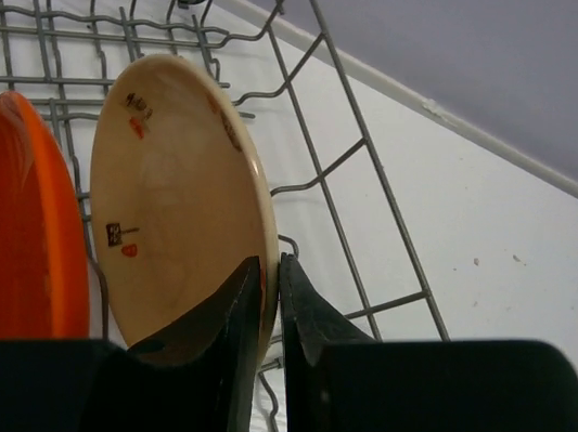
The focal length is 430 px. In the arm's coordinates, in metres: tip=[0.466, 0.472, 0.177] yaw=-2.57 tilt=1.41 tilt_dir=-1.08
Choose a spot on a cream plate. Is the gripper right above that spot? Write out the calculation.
Cream plate: at (174, 196)
Going straight down, the gripper lands at: (269, 264)
Offset right in the picture ~ -0.029 m
Offset up in the picture ~ 0.047 m
Picture right, in the arm's axes = (cos(yaw), sin(yaw)) = (cos(-2.57), sin(-2.57)) = (-0.841, -0.541)
Picture up, in the arm's axes = (-sin(yaw), cos(yaw)) = (0.541, -0.841)
Move = offset right * picture right + offset up * picture up = -0.029 * (-0.841, -0.541) + 0.047 * (0.541, -0.841) = (0.050, -0.024) m
New position = tip + move = (0.466, 0.472) + (0.050, -0.024) = (0.516, 0.448) m
Length of the move = sqrt(0.050**2 + (-0.024)**2) = 0.055 m
Lined up (within 0.02 m)? 0.055 >= 0.02, so no
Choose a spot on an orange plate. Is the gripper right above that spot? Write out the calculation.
Orange plate: at (28, 227)
Going straight down, the gripper lands at: (269, 264)
Offset right in the picture ~ -0.083 m
Offset up in the picture ~ 0.022 m
Picture right, in the arm's axes = (cos(yaw), sin(yaw)) = (cos(-2.57), sin(-2.57)) = (-0.841, -0.541)
Picture up, in the arm's axes = (-sin(yaw), cos(yaw)) = (0.541, -0.841)
Move = offset right * picture right + offset up * picture up = -0.083 * (-0.841, -0.541) + 0.022 * (0.541, -0.841) = (0.082, 0.026) m
New position = tip + move = (0.466, 0.472) + (0.082, 0.026) = (0.548, 0.498) m
Length of the move = sqrt(0.082**2 + 0.026**2) = 0.086 m
Lined up (within 0.02 m)? 0.086 >= 0.02, so no
